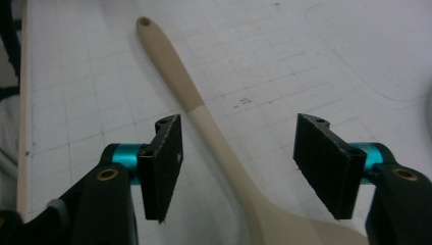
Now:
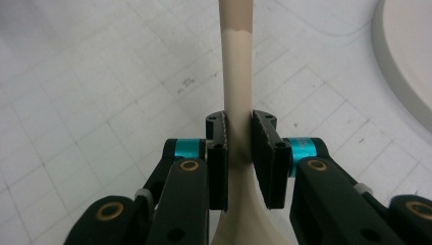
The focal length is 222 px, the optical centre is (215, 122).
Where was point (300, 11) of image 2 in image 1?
[358, 69]
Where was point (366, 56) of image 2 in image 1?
[417, 125]
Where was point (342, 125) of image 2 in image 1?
hidden
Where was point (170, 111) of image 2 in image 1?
[223, 121]
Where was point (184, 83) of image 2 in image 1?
[241, 101]
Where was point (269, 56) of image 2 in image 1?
[323, 100]
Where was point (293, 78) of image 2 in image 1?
[343, 124]
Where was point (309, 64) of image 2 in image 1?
[359, 117]
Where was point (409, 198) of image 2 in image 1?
on the gripper
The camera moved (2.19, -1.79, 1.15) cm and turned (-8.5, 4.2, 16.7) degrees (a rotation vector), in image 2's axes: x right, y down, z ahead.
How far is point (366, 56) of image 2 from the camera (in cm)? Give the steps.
Same point in image 1: (417, 125)
Lens distortion: small
Without the rotation = (417, 125) rotated by (8.5, -4.2, -16.7) degrees = (382, 39)
Parallax in y = 39 - 56 = -17 px
Pixels from centre = 39 - 122 = -83 px
Depth = (focal length * move down - pixels from centre * move ahead) / parallax = (222 * (-1.79) - (-83) * 1.15) / (-17) = (-397.38 - (-95.45)) / (-17) = -301.93 / (-17) = 17.8 cm
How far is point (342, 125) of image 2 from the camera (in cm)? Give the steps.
Same point in image 1: hidden, so can't triangulate
Depth: about 15.2 cm
